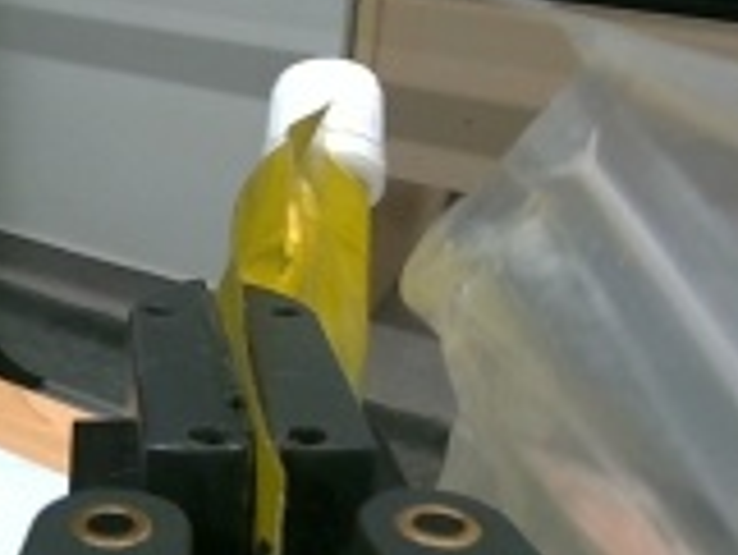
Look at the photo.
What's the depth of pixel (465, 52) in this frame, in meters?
1.329 meters
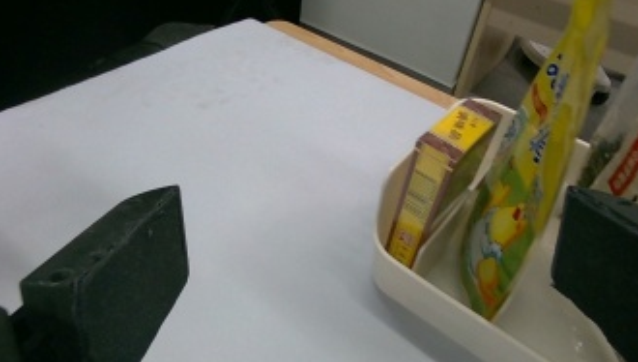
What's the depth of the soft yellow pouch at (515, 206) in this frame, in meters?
0.226 meters
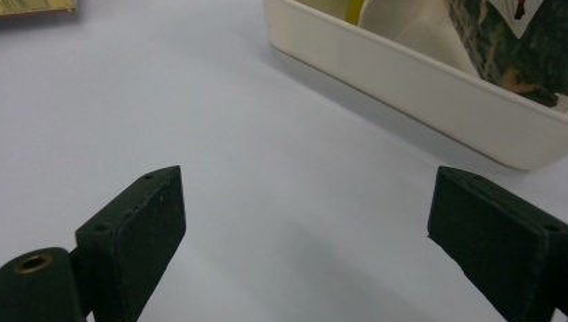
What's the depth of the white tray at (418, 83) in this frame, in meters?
0.177 meters
